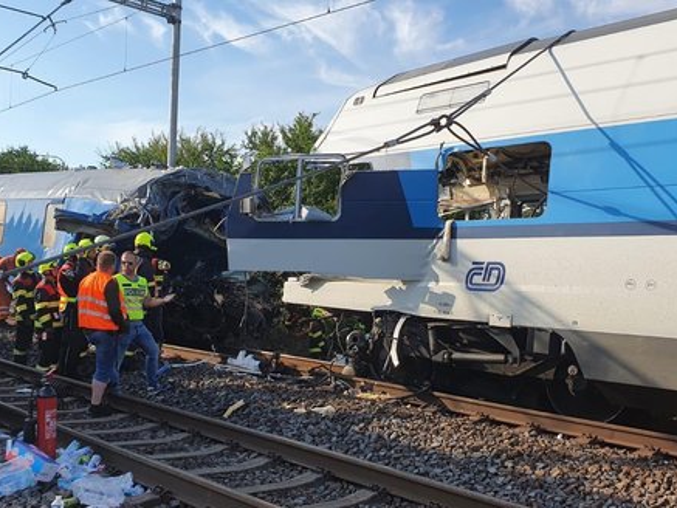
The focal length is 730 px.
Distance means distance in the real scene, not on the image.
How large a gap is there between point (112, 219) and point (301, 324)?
12.3 ft

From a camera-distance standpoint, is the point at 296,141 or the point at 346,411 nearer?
the point at 346,411

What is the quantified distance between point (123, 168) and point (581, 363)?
416 inches

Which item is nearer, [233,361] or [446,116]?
[446,116]

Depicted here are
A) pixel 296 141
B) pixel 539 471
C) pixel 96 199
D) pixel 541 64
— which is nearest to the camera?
pixel 539 471

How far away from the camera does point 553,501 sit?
4.91 m

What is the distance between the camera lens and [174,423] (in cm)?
697

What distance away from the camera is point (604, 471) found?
5405 mm

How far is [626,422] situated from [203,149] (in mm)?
20348

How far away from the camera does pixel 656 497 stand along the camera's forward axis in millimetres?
4883

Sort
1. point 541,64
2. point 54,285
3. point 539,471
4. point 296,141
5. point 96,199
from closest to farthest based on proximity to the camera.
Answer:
point 539,471
point 541,64
point 54,285
point 96,199
point 296,141

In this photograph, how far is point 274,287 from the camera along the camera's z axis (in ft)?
46.3

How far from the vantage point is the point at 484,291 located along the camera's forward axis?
255 inches

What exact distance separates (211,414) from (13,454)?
244 centimetres

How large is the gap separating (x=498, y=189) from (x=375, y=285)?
161cm

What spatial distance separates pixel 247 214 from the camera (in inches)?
309

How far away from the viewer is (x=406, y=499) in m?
4.95

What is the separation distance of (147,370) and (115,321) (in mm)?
1312

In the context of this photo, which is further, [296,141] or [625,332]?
[296,141]

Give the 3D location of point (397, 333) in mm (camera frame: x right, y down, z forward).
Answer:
(597, 806, 7319)

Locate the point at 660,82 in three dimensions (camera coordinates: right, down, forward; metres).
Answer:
(2.52, -1.34, 5.58)

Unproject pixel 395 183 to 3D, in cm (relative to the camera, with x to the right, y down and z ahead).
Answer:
(57, -70, 720)

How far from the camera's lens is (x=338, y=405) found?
757cm
